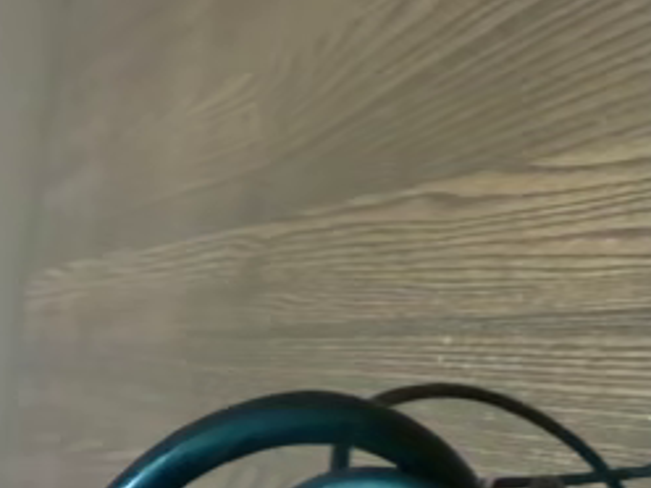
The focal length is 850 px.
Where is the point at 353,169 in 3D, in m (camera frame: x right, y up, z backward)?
(0.018, 0.045, -0.525)

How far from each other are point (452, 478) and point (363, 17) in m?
0.482

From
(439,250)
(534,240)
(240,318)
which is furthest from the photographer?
(240,318)

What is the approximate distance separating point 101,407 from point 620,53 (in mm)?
581

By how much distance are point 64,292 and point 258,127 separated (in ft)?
1.223

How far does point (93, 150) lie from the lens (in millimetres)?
913

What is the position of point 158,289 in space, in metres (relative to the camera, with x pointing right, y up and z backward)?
(-0.128, -0.036, -0.733)

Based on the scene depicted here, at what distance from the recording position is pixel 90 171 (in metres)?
0.909

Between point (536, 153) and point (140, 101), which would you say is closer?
point (536, 153)

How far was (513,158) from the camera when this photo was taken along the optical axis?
1.339ft

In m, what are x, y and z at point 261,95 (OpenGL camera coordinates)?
(-0.044, 0.108, -0.637)

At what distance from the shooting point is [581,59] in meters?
0.379

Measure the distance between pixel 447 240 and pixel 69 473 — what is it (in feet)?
1.715

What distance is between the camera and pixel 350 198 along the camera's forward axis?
521mm

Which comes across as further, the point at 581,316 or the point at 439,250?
the point at 439,250

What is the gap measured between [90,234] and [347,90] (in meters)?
0.420

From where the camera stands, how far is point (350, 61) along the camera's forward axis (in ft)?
1.789

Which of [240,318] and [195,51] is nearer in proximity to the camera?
[240,318]

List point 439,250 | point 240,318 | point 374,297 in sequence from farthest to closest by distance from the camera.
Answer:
point 240,318, point 374,297, point 439,250

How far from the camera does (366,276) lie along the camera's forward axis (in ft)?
1.627

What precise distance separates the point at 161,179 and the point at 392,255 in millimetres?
337

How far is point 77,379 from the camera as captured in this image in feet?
2.790

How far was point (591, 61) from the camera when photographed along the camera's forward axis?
372 millimetres
